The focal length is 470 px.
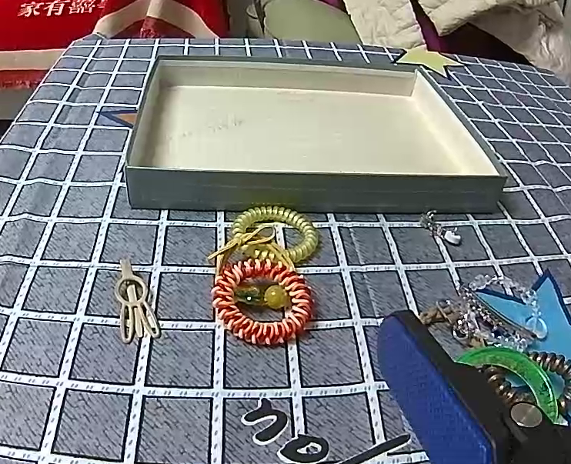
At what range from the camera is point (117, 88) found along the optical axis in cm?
46.1

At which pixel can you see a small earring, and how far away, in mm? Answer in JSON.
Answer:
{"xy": [439, 232], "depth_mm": 342}

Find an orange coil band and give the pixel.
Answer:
(262,300)

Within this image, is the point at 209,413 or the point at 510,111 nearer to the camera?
the point at 209,413

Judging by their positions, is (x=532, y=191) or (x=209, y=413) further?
(x=532, y=191)

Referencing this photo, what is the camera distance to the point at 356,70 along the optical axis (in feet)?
1.606

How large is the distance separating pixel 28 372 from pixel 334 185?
0.740 feet

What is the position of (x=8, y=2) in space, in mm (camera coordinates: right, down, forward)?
(-702, -597, 977)

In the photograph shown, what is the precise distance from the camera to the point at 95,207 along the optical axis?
0.316 metres

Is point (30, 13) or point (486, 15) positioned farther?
point (30, 13)

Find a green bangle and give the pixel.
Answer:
[518,367]

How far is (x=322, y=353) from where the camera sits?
0.254 metres

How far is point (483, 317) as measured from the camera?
0.902 ft

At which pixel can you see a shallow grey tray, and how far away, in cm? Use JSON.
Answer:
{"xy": [314, 191], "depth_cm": 32.8}

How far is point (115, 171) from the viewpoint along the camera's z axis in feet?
1.156

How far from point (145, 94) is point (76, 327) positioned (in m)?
0.229

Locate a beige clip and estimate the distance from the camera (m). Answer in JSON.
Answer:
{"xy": [135, 300], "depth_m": 0.260}

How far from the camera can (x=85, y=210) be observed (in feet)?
1.023

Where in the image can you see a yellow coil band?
(275, 231)

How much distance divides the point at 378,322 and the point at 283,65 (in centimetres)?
30.7

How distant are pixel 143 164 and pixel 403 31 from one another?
2.100 ft

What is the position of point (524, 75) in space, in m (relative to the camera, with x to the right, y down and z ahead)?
(0.386, -0.225, 0.650)

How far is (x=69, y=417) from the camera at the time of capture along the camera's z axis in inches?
7.88
